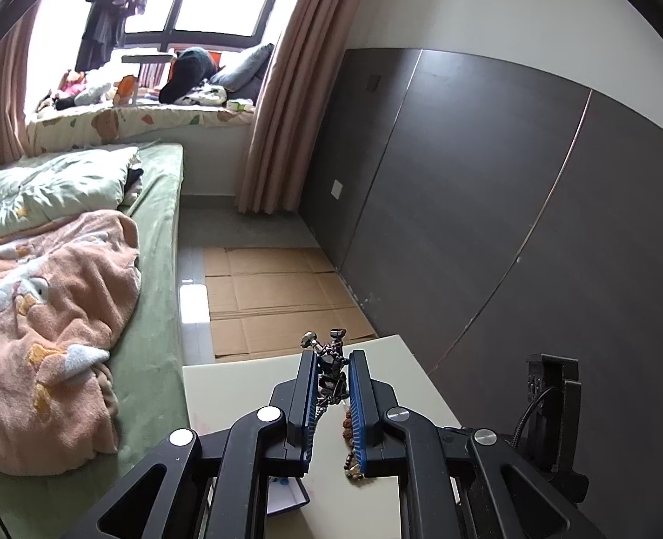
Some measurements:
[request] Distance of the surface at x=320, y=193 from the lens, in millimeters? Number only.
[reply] 1677
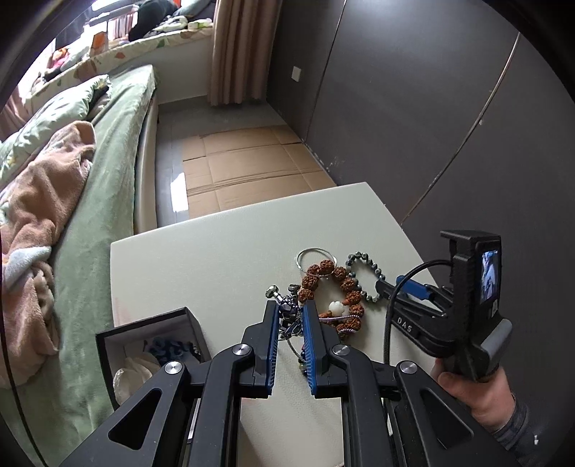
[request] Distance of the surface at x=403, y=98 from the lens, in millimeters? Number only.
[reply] 521
